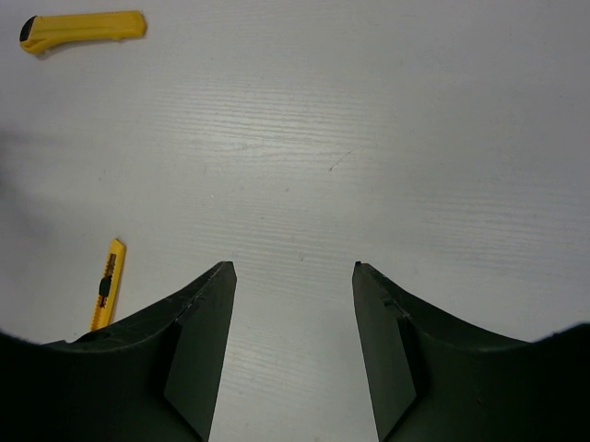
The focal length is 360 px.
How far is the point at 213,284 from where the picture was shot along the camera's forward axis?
0.379 feet

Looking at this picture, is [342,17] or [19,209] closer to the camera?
[342,17]

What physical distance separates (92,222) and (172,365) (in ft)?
0.93

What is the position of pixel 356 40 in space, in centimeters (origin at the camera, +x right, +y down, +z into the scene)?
(4.7, -13.0, 26.3)

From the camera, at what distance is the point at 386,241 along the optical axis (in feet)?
0.82

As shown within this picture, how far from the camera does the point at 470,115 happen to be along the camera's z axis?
0.787ft

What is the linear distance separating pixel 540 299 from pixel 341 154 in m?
0.16

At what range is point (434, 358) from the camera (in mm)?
60

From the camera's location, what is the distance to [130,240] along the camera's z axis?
30.7 cm

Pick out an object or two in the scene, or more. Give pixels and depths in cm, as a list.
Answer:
- smaller yellow knife [107, 293]: 30.5 cm
- yellow utility knife [84, 28]: 31.8 cm

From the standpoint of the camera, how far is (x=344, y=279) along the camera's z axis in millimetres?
258

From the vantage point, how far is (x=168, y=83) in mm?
304

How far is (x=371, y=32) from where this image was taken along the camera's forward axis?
0.854 feet

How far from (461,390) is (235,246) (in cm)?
23.8

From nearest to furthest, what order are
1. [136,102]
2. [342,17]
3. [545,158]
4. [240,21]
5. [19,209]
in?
1. [545,158]
2. [342,17]
3. [240,21]
4. [136,102]
5. [19,209]

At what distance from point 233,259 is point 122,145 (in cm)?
14.4

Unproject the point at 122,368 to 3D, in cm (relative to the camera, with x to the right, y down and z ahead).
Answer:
(-2.7, 2.3, 5.6)

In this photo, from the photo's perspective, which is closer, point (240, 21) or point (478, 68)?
point (478, 68)
